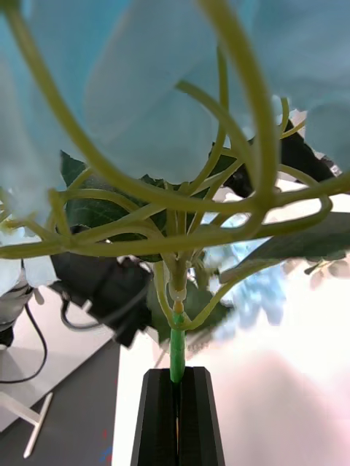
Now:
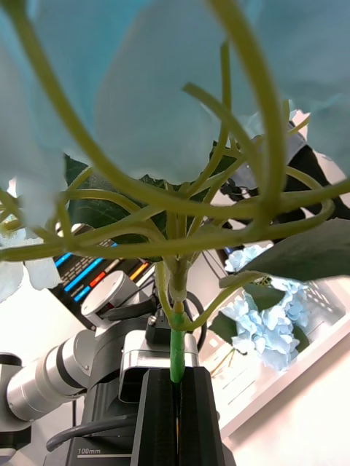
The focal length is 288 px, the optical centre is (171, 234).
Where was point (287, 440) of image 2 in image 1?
[231, 344]
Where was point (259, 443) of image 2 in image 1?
[210, 350]
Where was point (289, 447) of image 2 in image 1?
[232, 348]
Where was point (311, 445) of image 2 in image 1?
[248, 344]
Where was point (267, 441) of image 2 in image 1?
[216, 347]
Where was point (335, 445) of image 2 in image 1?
[264, 342]
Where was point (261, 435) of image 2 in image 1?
[212, 344]
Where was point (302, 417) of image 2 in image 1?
[243, 327]
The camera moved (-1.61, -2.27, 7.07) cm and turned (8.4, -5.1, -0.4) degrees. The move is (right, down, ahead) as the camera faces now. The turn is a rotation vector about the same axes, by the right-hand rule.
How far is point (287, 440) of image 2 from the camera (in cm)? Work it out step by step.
Match in image 1: (231, 344)
Lens distortion: too large to triangulate
Estimated depth ≈ 43.3 cm
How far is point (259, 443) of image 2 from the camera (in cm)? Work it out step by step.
Match in image 1: (210, 350)
Lens distortion: too large to triangulate
Estimated depth ≈ 46.3 cm
